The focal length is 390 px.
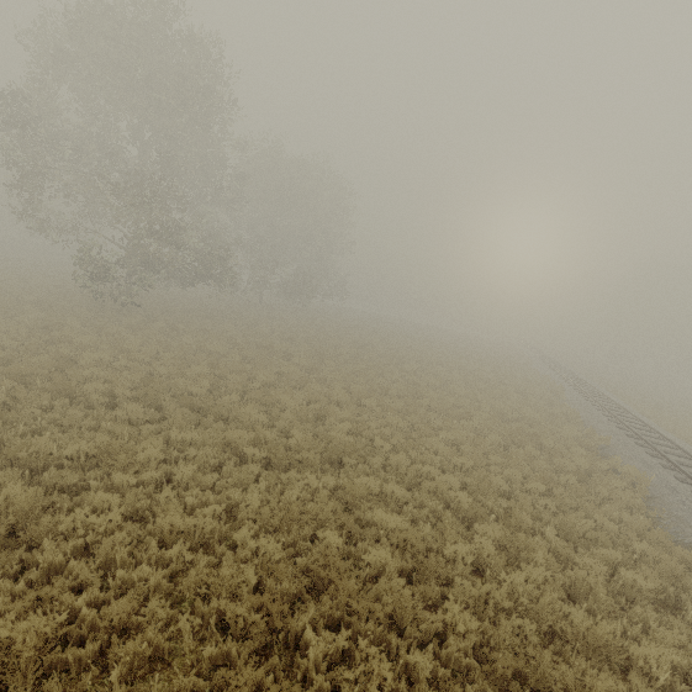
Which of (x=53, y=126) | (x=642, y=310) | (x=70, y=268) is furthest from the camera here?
(x=642, y=310)

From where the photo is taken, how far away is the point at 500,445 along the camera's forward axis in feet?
46.6

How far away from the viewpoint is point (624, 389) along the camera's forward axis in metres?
35.0

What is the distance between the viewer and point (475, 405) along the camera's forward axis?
1894 cm

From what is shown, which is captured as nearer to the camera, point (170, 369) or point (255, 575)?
point (255, 575)

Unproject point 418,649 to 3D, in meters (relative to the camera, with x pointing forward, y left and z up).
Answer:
(5.12, -0.98, -4.08)

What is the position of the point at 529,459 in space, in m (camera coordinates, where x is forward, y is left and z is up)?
(13.02, -6.21, -3.85)

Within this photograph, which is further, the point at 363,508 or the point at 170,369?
the point at 170,369

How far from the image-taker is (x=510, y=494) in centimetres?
1091

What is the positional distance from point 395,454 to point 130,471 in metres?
6.74

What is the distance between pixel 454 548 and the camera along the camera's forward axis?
725 cm

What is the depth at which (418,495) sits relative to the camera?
929 centimetres

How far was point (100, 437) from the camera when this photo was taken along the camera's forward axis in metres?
8.60

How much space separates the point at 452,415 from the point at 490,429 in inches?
67.1

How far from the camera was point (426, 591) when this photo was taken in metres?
6.17

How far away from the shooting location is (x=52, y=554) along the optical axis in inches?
222

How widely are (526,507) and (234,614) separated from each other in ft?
24.0

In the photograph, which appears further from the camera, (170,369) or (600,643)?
(170,369)

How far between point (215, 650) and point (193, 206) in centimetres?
3051

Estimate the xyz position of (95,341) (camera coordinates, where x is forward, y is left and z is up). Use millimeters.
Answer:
(16084, 10004, 153)

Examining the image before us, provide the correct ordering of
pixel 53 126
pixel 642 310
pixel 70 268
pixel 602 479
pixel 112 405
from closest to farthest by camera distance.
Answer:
pixel 112 405 → pixel 602 479 → pixel 53 126 → pixel 70 268 → pixel 642 310

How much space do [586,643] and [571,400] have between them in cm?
2169
